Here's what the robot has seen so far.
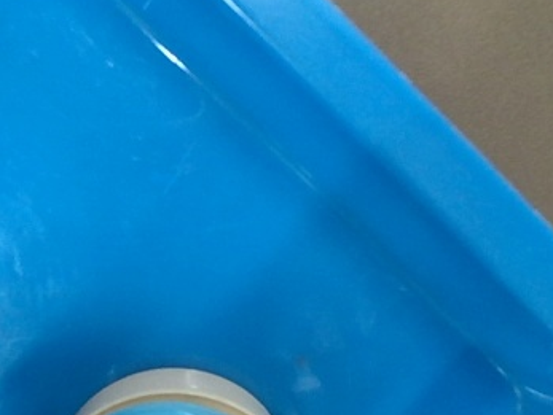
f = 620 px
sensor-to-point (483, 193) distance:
12 cm.
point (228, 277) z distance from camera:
15 cm.
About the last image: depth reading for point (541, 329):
13 cm.
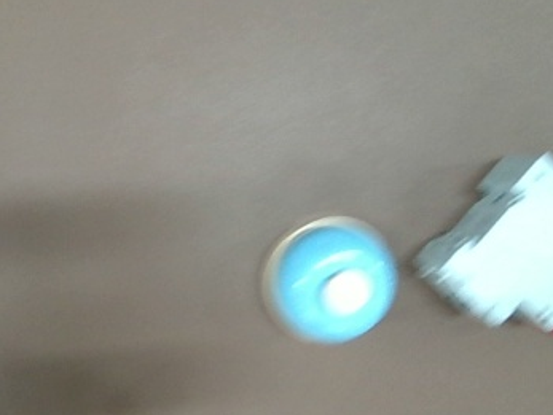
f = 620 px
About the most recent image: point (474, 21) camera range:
33 cm.
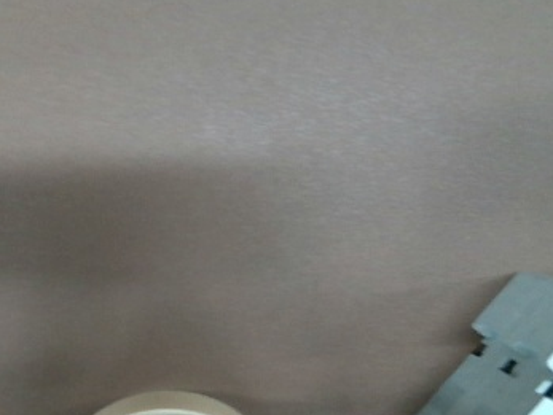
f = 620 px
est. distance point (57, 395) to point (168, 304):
4 cm.
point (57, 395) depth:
15 cm.
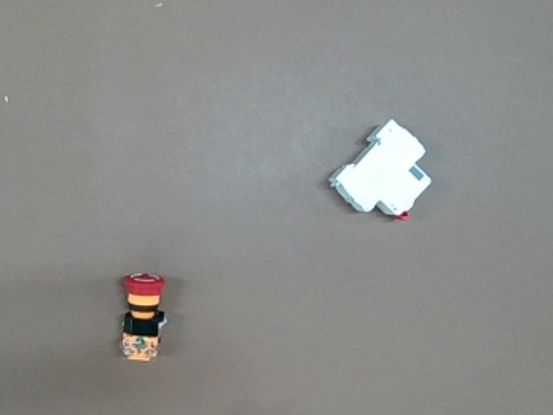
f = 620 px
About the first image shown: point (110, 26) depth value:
14 cm.
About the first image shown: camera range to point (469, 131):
16 cm.
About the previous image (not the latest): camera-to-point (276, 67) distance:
16 cm.
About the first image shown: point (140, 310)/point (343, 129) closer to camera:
Point (343, 129).
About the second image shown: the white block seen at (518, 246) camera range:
31 cm.
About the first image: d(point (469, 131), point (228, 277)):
7 cm.
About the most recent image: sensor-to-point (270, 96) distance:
59 cm.
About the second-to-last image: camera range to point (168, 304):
16 cm.
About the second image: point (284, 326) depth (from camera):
33 cm.
